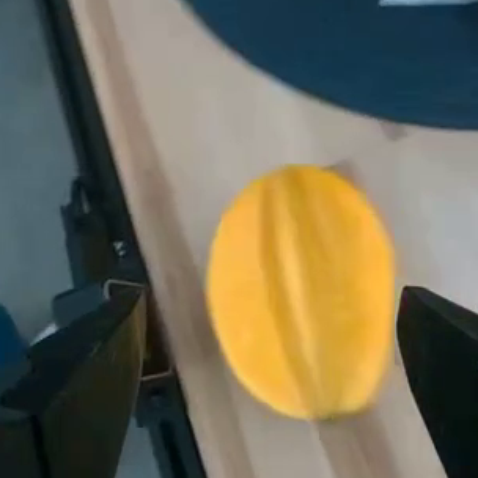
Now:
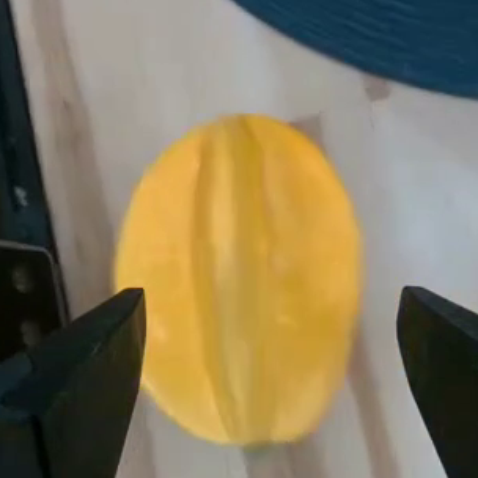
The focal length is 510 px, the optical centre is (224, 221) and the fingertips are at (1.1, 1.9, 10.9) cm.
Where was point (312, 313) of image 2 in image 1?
[362, 310]
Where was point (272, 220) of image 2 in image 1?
[323, 243]
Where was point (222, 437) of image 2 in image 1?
[300, 413]
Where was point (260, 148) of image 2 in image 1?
[307, 188]
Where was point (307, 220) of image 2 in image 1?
[350, 241]
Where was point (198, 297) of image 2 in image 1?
[273, 306]
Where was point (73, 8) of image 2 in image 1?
[146, 98]
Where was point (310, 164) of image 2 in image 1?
[346, 195]
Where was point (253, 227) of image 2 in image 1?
[310, 249]
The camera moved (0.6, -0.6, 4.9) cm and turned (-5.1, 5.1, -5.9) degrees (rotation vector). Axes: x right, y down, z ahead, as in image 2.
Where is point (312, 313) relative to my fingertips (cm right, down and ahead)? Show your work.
Match in image 1: (362, 310)
Lens distortion: small
Corrected for the turn = (362, 310) rotated by (5.1, -5.1, 5.9) degrees = (306, 274)
Shift in y = 274 − 313 = -39 px
Pixels from centre = 274 − 221 = 53 px
Depth = (focal length × move down − pixels from centre × move ahead) / shift = (510 × (-0.6) − 53 × 4.9) / (-39) = (-306 − 259.7) / (-39) = -565.7 / (-39) = 14.5 cm
Right of the camera = (x − centre x) × depth / focal length = (312 − 224) × 14.5 / 510 = 2.5 cm
Down from the camera = (y − centre y) × depth / focal length = (313 − 221) × 14.5 / 510 = 2.6 cm
From the fingertips = (right, down, depth) − fingertips = (2.5, 2.6, 14.5) − (1.1, 1.9, 10.9) = (1.4, 0.7, 3.6) cm
Between the fingers? no
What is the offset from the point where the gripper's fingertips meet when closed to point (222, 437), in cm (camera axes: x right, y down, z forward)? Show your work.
Match in image 1: (300, 413)
Lens distortion: small
Corrected for the turn = (300, 413) rotated by (5.1, -5.1, 5.9) degrees = (236, 366)
Shift in y = 366 − 437 = -71 px
Pixels from centre = 366 − 221 = 145 px
Depth = (focal length × move down − pixels from centre × move ahead) / shift = (510 × (-0.6) − 145 × 4.9) / (-71) = (-306 − 710.5) / (-71) = -1016.5 / (-71) = 14.3 cm
Right of the camera = (x − centre x) × depth / focal length = (222 − 224) × 14.3 / 510 = -0.1 cm
Down from the camera = (y − centre y) × depth / focal length = (437 − 221) × 14.3 / 510 = 6.1 cm
From the fingertips = (right, down, depth) − fingertips = (-0.1, 6.1, 14.3) − (1.1, 1.9, 10.9) = (-1.2, 4.2, 3.4) cm
Between the fingers? no
